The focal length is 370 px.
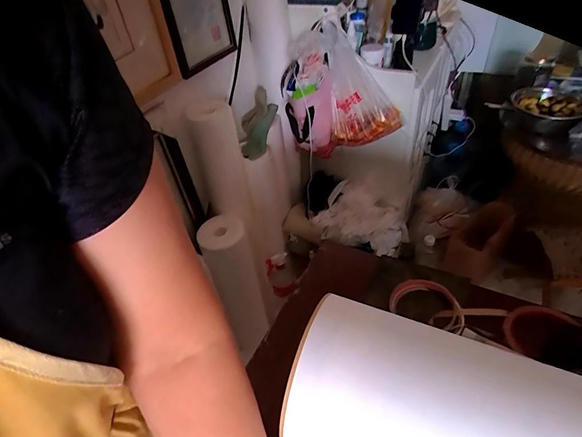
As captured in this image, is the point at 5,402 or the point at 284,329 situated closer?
the point at 5,402

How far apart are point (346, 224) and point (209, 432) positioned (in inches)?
40.06

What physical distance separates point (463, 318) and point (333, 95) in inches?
32.64

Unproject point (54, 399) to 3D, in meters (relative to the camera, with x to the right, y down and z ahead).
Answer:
(-0.110, 0.084, 0.172)

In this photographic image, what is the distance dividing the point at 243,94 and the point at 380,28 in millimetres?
579

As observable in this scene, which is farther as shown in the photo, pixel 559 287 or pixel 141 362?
pixel 559 287

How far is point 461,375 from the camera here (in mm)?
308

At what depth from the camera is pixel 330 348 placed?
1.100ft

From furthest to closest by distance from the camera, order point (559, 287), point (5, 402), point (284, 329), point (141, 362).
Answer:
point (559, 287) → point (284, 329) → point (141, 362) → point (5, 402)

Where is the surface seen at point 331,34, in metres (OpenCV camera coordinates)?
(0.124, -0.557, 1.122)

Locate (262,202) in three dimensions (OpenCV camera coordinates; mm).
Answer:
(-98, -57, 1285)

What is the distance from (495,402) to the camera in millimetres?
295

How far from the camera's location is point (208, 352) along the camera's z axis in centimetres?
27.3

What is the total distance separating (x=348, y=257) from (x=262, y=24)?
0.876m

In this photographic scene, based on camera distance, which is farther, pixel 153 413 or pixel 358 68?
pixel 358 68

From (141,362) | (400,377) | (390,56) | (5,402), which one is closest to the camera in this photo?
(5,402)

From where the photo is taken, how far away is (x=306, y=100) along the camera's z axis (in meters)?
1.043

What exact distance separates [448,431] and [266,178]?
104.2cm

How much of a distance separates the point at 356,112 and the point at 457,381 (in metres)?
0.922

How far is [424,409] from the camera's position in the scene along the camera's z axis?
0.993 ft

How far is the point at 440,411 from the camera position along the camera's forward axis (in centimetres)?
30.1

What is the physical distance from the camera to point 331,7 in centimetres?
113.5

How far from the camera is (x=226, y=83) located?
110.3 centimetres
